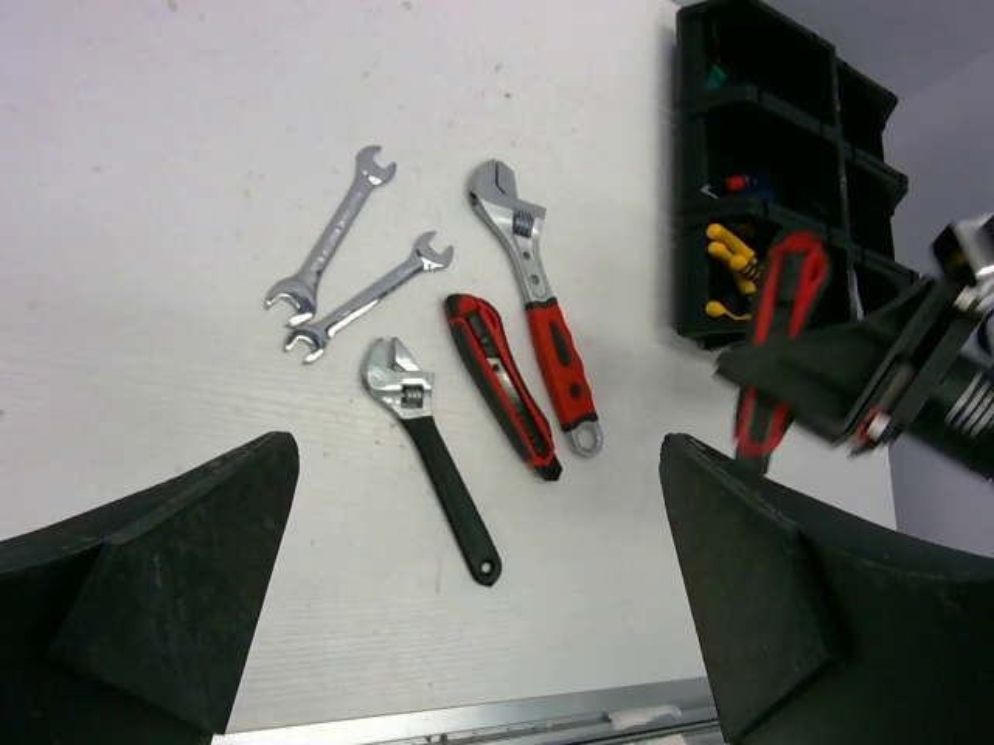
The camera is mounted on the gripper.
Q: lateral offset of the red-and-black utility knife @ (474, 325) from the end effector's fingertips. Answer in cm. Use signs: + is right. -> -1.3
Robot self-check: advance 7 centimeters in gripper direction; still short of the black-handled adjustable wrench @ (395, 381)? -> Yes
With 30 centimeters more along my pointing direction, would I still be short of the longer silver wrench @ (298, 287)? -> No
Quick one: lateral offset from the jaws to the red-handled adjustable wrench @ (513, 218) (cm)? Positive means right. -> +1.6
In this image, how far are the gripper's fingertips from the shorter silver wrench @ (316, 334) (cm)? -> 28.5
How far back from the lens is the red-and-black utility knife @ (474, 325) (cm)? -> 44.7
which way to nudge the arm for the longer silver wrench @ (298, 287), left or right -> left
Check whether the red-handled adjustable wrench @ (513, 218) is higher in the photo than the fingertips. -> Yes
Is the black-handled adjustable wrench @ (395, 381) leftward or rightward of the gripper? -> left
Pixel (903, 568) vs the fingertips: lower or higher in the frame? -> Lower
